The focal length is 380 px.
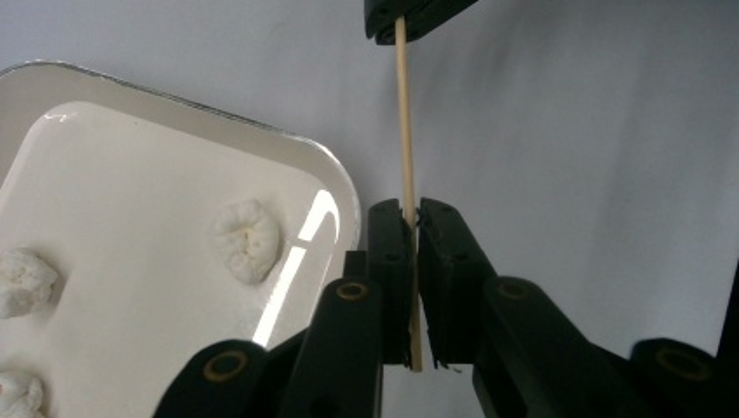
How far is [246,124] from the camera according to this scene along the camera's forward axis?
129 millimetres

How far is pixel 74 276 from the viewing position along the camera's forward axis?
142 millimetres

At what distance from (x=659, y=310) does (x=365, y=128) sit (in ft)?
0.409

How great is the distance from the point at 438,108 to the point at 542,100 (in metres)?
0.040

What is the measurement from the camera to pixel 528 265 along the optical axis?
0.447 ft

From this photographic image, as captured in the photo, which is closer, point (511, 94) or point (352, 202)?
point (352, 202)

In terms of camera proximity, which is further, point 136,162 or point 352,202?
point 136,162

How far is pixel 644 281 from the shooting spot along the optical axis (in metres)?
0.133

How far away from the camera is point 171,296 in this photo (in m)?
0.140

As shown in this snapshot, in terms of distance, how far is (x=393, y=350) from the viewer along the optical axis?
2.99 inches

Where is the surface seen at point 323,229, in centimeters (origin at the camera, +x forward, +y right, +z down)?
(14.0, -1.7, 0.7)

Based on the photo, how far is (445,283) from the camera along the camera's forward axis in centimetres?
7.5

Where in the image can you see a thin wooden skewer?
[405, 131]

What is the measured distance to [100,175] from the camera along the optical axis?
147 millimetres

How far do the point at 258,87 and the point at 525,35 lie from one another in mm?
107

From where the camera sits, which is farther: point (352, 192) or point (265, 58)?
point (265, 58)

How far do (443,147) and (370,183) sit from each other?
31 mm

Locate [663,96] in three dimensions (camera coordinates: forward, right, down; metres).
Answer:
(0.141, 0.111, -0.043)
